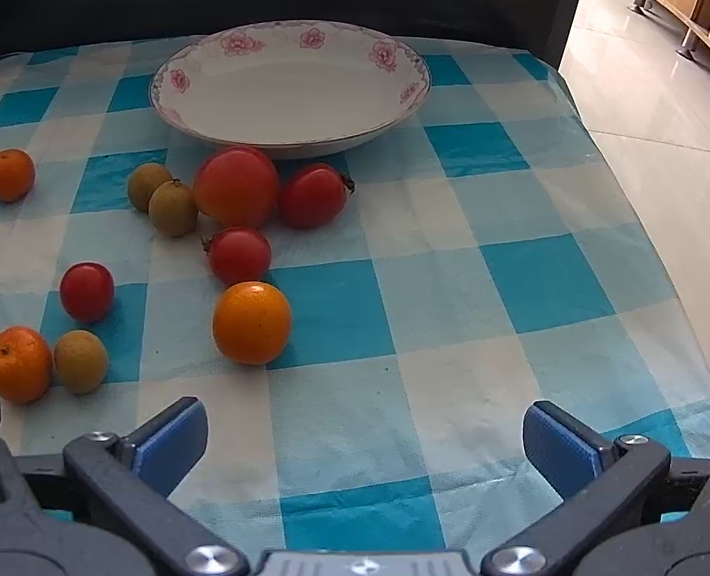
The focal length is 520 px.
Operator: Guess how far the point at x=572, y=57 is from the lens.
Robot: It's about 1087 mm away.
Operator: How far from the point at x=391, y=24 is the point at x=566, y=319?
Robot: Straight line: 323 mm.
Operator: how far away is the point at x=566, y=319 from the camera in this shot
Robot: About 234 mm.
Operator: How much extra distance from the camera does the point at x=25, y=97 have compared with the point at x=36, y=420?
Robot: It's 165 mm deeper.
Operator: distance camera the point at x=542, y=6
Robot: Depth: 406 mm.
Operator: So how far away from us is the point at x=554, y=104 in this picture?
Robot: Approximately 361 mm.
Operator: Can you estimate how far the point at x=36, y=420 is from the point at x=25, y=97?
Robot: Just about 307 mm.
